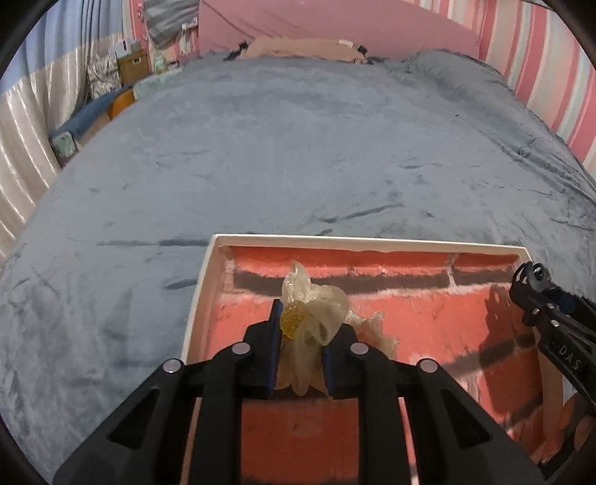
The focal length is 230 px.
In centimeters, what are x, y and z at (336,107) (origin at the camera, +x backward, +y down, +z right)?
(-40.2, -27.9, 7.7)

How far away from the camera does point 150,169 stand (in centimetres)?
26.8

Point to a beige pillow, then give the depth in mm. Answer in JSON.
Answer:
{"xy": [306, 46], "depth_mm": 934}

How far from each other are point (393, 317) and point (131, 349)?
0.210 meters

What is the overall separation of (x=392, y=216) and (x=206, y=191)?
0.203 m

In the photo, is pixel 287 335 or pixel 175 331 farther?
pixel 175 331

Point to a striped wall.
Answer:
(551, 67)

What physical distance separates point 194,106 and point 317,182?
38.9cm

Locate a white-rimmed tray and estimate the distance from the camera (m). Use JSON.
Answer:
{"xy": [203, 283], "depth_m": 0.146}

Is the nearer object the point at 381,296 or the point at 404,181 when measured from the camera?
the point at 381,296

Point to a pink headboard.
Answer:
(335, 29)

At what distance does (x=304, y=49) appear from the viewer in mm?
927

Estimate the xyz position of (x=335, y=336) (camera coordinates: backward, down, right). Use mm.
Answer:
(-89, 38, 15)

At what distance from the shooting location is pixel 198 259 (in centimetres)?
18.6

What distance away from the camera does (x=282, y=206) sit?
229 mm

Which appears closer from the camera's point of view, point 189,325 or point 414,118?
point 189,325

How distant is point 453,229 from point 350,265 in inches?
5.66

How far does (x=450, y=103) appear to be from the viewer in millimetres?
599

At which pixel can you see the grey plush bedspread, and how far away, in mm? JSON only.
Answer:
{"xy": [298, 149], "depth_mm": 296}

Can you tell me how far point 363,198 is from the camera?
0.240 m

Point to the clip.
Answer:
(530,276)

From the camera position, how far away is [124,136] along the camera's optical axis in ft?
1.143

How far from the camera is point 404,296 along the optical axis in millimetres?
171
